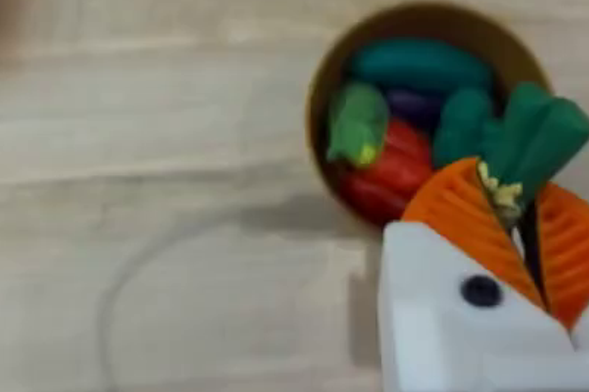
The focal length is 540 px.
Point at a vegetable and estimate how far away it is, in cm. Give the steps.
Pixel: (420, 64)
Edge pixels: (352, 59), (490, 71)
Apparent size = √((490 − 352)² + (71 − 59)²) = 139 px
Actual size ≈ 8.5 cm
Depth = focal length × actual size ÷ apparent size = 540 × 8.5 ÷ 139 = 33.0 cm
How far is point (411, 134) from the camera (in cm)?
33.5
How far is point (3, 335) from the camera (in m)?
0.359
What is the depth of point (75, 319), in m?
0.362
